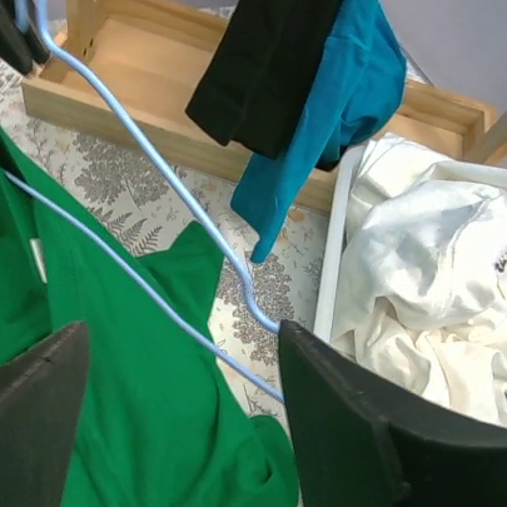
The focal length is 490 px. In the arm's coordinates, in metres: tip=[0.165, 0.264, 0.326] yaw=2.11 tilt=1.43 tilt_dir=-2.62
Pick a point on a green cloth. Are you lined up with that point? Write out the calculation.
Green cloth: pixel (172, 463)
Going straight down, the gripper lands at: (139, 473)
Error right in the picture ≈ 0.025 m
Error up in the picture ≈ 0.009 m
Picture right, in the arm's axes = (cos(yaw), sin(yaw)) = (cos(2.11), sin(2.11)) = (-0.513, 0.858)
Picture up, in the arm's axes = (-sin(yaw), cos(yaw)) = (-0.858, -0.513)
Move = error right · picture right + error up · picture up = 0.025 · (-0.513, 0.858) + 0.009 · (-0.858, -0.513) = (-0.021, 0.017) m
New position = tip + move = (0.165, 0.264) + (-0.021, 0.017) = (0.144, 0.281) m
Length of the move = √((-0.021)² + 0.017²) = 0.027 m
Lined up (within 0.02 m)? 0.027 ≥ 0.02, so no
